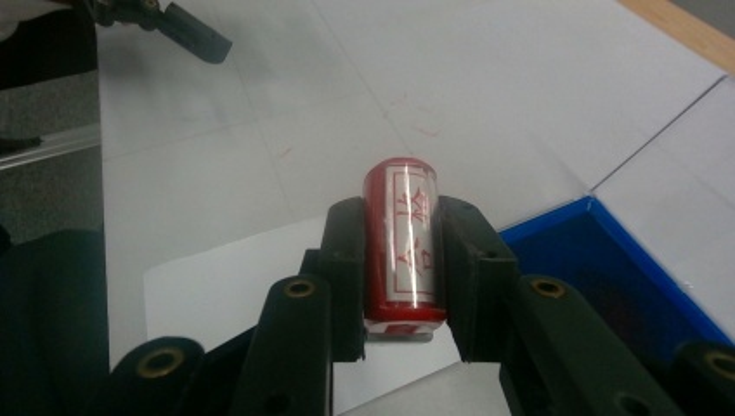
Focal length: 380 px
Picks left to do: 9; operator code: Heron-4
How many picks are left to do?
There are 9 picks left to do.
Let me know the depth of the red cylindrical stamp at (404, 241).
91 millimeters
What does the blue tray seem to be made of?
The blue tray seems to be made of plastic.
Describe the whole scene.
A dark two-fingered gripper is holding a small shiny cylinder above a pale work surface. A sheet of paper lies beneath it and a blue tray sits to the right. Part of another dark mechanical device shows at the top left.
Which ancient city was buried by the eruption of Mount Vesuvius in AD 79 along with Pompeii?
Herculaneum
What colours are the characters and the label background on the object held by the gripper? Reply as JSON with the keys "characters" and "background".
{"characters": "red", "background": "white"}
